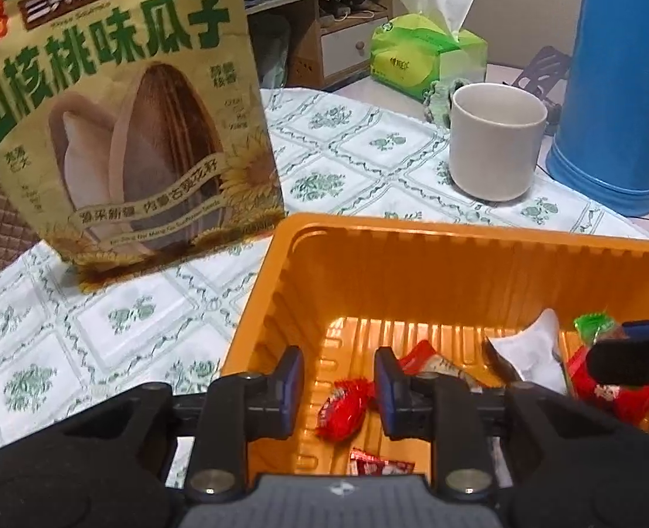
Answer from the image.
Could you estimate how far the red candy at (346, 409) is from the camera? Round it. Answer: 22 centimetres.
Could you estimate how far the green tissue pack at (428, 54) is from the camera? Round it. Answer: 47 centimetres.
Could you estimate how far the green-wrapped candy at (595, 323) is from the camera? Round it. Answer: 16 centimetres.
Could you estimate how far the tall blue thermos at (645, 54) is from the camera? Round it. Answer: 25 centimetres.
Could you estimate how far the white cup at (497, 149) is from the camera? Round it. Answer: 32 centimetres.
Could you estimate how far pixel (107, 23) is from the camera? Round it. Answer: 20 centimetres.
